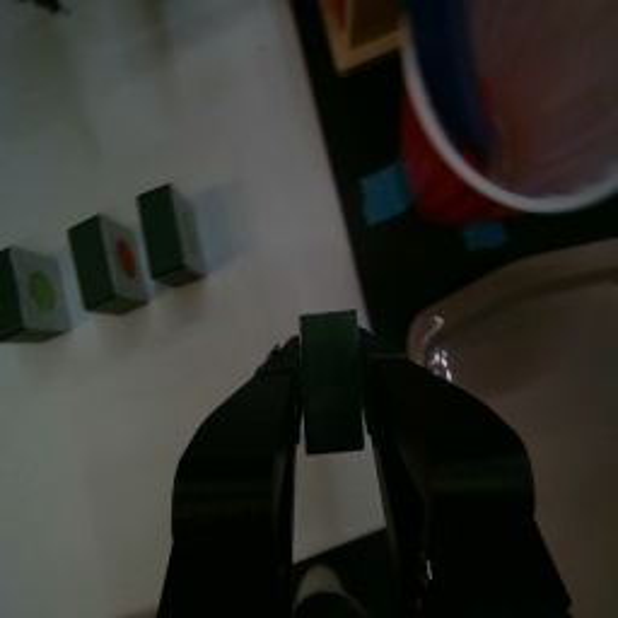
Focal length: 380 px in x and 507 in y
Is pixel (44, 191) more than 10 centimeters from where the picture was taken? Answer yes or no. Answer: Yes
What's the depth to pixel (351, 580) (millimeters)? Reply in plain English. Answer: Pixel (351, 580) lies at roughly 237 millimeters from the camera.
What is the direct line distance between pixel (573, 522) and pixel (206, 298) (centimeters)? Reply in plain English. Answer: The distance of pixel (573, 522) from pixel (206, 298) is about 25.5 centimeters.
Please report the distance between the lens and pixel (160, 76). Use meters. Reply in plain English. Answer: From the lens, pixel (160, 76) is about 0.256 meters away.
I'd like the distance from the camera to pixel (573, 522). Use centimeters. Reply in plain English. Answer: Pixel (573, 522) appears at a camera distance of 23.3 centimeters.
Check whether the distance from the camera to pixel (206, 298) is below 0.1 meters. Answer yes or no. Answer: No
